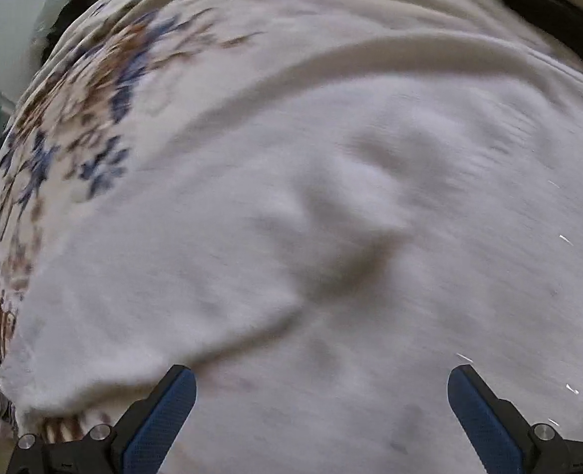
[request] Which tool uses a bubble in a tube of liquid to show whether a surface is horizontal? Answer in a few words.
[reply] A spirit level
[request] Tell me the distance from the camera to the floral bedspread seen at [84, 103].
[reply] 310 mm
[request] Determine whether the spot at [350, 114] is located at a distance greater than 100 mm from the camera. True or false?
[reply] true
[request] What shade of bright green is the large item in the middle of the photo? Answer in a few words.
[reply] It's not green; it's pale greyish-white.
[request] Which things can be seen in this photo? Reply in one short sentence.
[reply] A pale crumpled cloth, a floral-patterned fabric and two black gripper fingers are in view.
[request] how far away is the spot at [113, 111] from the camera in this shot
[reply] 278 mm
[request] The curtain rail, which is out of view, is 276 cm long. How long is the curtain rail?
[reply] The curtain rail is 276 cm long.
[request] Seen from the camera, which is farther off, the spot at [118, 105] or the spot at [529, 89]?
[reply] the spot at [118, 105]
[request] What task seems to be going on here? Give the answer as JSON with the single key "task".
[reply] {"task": "handling a crumpled cloth, perhaps to fold or pick it up"}
